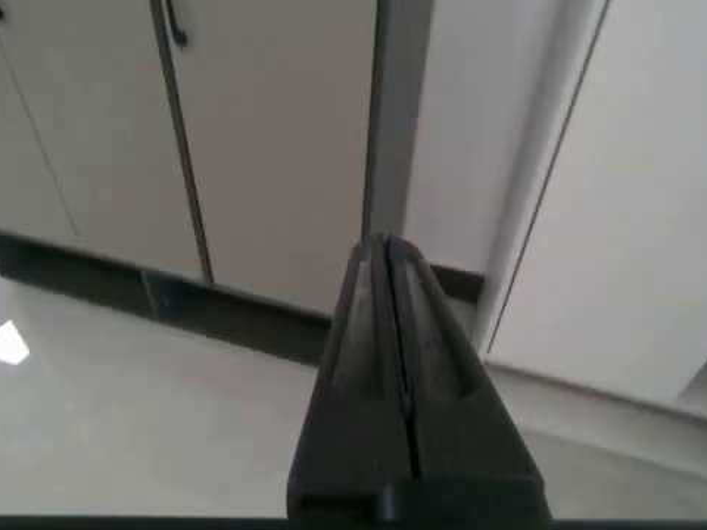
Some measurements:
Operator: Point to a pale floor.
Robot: <97, 427>
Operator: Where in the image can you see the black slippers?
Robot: I'd need a view that shows the black slippers, and this one doesn't.
